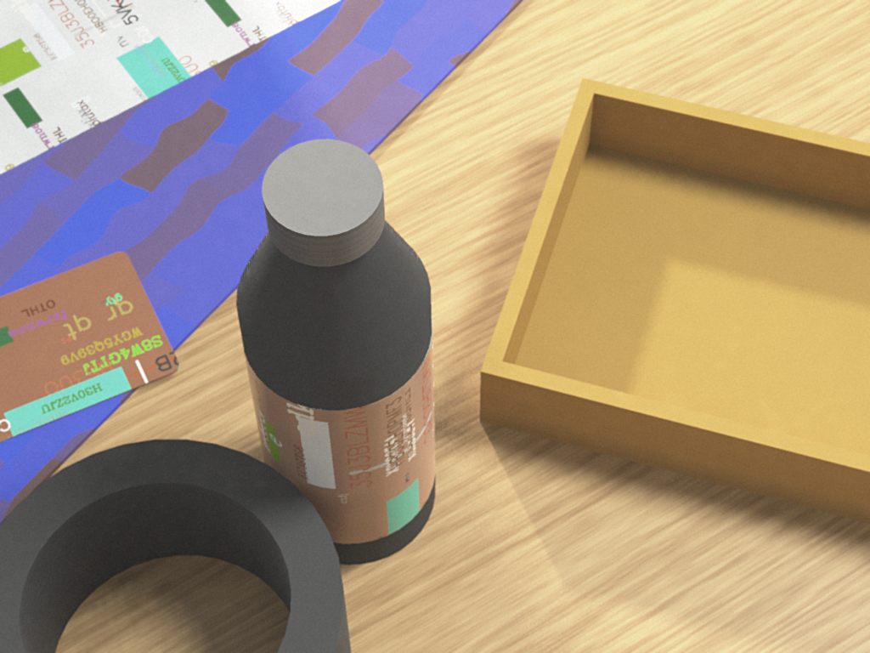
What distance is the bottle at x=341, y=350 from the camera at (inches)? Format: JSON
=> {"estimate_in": 18.9}
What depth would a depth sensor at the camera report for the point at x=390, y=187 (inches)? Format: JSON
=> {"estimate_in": 25.9}
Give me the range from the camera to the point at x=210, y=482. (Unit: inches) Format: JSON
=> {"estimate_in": 21.2}
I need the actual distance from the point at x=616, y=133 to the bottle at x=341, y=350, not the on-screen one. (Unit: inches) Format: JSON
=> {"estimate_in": 8.2}
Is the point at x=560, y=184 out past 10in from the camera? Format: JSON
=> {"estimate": true}
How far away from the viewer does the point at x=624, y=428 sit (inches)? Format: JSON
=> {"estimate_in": 22.9}
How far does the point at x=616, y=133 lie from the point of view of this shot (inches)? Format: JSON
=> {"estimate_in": 25.7}
